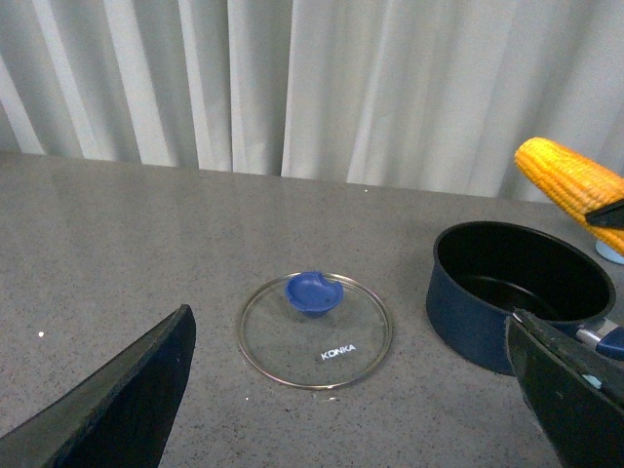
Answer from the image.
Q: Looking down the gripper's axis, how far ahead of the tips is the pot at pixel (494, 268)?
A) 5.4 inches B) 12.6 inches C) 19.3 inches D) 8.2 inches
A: B
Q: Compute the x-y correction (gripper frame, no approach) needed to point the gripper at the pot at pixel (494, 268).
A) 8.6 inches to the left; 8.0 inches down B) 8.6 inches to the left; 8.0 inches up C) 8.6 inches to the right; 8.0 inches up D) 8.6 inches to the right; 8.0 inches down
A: D
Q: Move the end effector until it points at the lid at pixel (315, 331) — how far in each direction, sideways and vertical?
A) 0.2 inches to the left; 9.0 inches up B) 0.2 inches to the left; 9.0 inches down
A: B
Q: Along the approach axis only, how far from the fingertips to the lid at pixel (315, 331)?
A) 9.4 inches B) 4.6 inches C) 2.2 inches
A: A
